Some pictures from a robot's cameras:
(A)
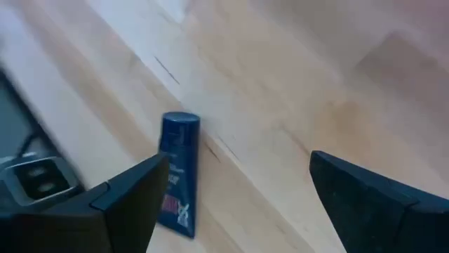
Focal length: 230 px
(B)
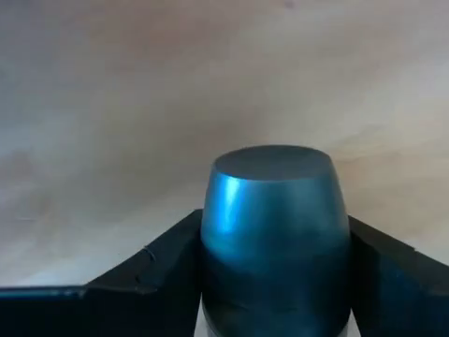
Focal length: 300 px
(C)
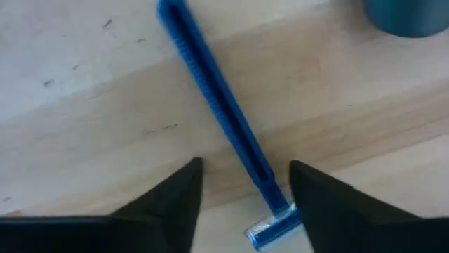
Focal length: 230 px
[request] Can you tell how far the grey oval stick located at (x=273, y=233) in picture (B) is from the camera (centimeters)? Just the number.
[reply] 7.3
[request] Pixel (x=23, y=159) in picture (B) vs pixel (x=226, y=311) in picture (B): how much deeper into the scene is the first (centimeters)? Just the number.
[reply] 3.5
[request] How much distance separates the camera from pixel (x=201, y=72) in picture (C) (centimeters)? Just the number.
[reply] 8.7
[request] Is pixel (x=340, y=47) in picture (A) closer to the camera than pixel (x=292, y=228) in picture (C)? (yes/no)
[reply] no
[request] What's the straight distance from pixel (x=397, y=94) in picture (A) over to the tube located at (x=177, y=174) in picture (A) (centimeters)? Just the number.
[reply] 15.4
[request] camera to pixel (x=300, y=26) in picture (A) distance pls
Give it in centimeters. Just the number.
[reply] 15.4
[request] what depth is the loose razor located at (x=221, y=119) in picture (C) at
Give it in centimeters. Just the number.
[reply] 9.5
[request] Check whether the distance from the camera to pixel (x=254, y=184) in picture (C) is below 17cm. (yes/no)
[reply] yes
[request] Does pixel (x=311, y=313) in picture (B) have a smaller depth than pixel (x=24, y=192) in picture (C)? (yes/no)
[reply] yes
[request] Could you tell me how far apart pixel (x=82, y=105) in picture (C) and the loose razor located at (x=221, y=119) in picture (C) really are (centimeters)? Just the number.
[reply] 5.9
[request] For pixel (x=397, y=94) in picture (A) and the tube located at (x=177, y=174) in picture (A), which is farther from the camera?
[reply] tube located at (x=177, y=174) in picture (A)
